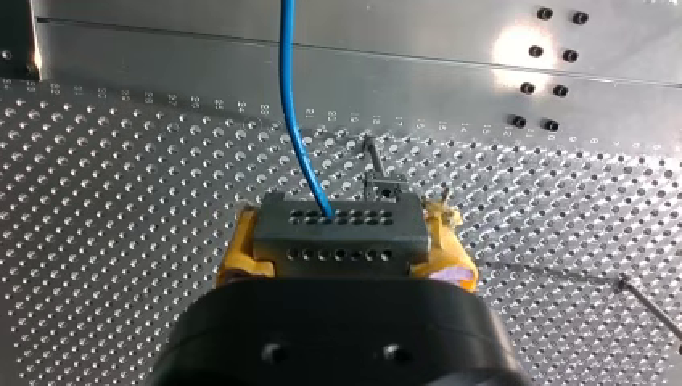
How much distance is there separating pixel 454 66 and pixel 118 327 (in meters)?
0.426

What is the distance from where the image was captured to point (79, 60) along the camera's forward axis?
0.406 meters

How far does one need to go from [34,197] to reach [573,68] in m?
0.500

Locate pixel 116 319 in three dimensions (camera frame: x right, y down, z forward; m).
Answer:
(-0.233, 0.126, 0.506)

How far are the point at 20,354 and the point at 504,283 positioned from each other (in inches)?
20.59

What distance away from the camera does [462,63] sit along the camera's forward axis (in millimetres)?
416

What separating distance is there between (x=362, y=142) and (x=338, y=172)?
3.7 cm

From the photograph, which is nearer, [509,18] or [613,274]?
[509,18]

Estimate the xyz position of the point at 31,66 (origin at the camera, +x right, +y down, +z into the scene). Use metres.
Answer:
(-0.256, -0.109, 0.401)

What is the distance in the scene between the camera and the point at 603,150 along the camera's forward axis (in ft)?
1.467

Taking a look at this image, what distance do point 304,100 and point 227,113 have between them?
0.069 metres

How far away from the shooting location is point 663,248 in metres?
0.489

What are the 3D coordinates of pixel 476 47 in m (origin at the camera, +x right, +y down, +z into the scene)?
(0.117, -0.128, 0.410)

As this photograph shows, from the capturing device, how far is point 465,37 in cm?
40.6

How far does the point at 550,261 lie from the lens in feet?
1.611

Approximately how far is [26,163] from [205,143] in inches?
6.43

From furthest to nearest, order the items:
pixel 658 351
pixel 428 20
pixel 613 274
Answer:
1. pixel 658 351
2. pixel 613 274
3. pixel 428 20

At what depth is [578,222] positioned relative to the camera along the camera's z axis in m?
0.475

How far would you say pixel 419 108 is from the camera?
0.429m

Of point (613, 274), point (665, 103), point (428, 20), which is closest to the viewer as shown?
point (428, 20)

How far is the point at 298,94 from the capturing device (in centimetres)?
42.1

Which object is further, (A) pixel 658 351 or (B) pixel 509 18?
(A) pixel 658 351

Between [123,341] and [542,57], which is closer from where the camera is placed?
[542,57]
